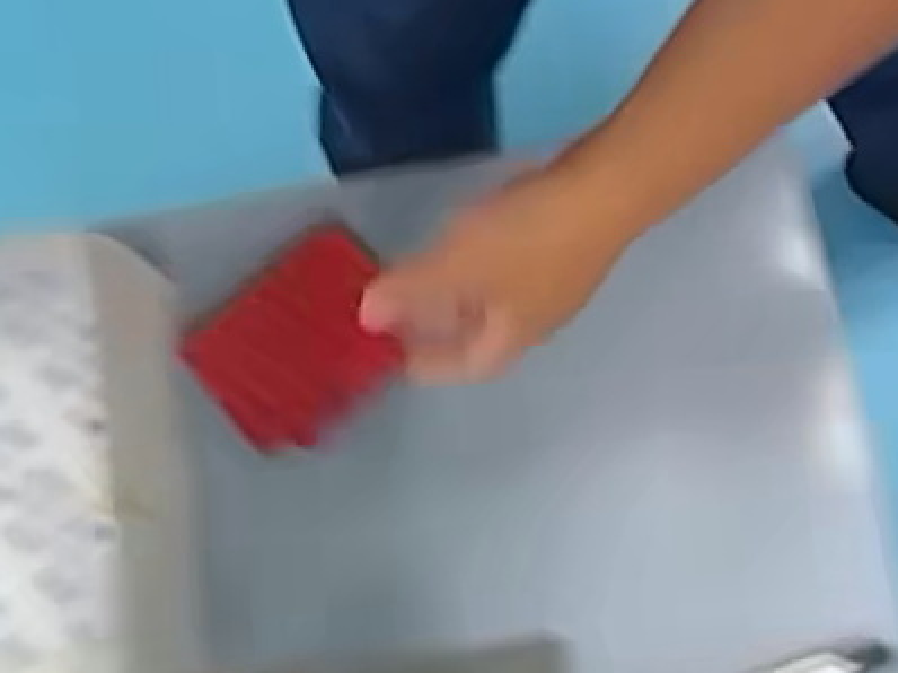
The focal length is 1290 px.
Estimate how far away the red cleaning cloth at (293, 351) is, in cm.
69.8
